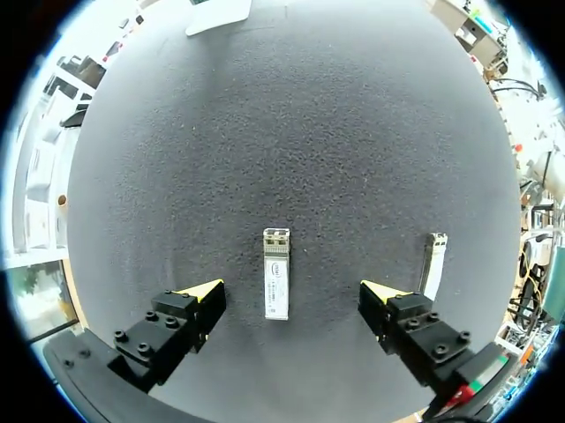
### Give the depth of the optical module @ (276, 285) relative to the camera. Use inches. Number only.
3.9

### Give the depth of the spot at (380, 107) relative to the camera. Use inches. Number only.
4.2

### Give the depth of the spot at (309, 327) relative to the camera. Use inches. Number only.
4.1

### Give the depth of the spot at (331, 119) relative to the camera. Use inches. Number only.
4.3

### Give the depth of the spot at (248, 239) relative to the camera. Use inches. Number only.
4.2

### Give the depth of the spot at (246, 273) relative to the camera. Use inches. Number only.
4.2

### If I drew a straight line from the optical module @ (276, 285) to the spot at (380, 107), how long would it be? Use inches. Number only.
5.5

